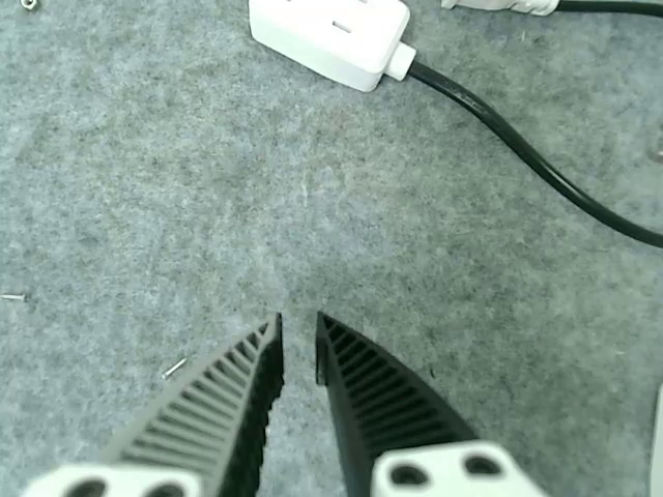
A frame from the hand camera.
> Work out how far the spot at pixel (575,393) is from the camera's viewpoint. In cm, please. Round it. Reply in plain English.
Estimated at 14 cm.
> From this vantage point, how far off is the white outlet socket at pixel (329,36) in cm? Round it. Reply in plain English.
Around 14 cm.
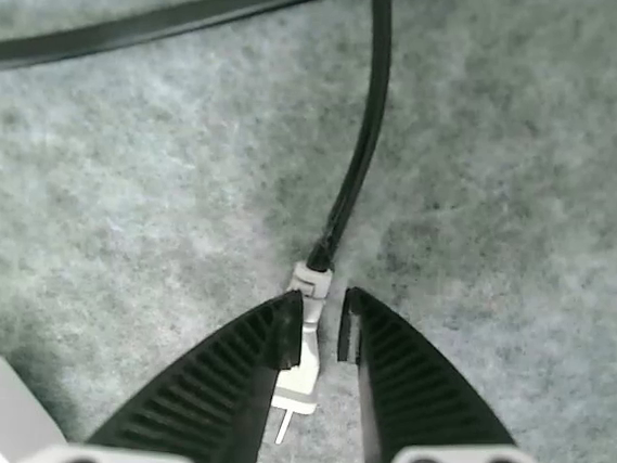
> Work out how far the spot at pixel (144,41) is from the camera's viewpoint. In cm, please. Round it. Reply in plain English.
Estimated at 11 cm.
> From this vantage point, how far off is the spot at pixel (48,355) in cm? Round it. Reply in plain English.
Around 16 cm.
